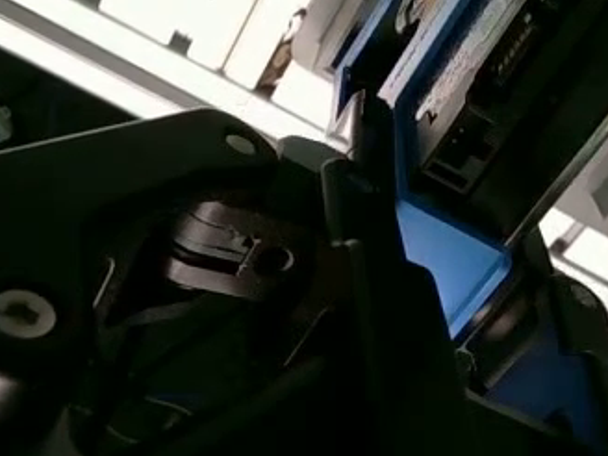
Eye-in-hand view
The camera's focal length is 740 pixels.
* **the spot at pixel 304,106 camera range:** 0.321 meters.
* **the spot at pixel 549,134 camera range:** 0.128 meters.
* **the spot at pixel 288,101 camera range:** 0.321 meters.
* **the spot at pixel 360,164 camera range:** 0.125 meters.
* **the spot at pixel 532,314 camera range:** 0.124 meters.
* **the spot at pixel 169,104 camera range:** 0.326 meters.
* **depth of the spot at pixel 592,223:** 0.329 meters.
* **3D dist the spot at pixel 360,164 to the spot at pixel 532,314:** 0.039 meters.
